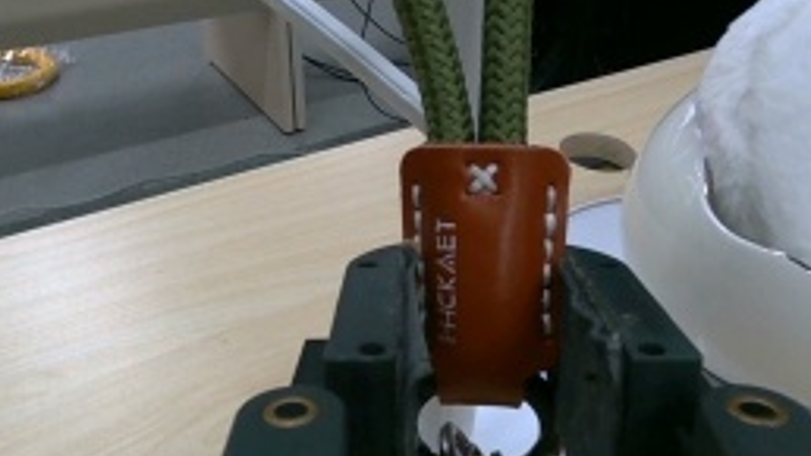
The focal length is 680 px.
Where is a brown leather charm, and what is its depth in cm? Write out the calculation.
Pixel: (479, 190)
Endpoints: (484, 146), (484, 404)
Span in pixels = 404 - 146 = 258 px
Physical span: about 3.8 cm
Depth = focal length * physical span / span in pixels = 680 * 3.8 / 258 = 10.0 cm
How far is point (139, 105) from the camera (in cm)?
179.9
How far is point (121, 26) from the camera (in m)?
1.385
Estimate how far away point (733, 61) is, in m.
0.214
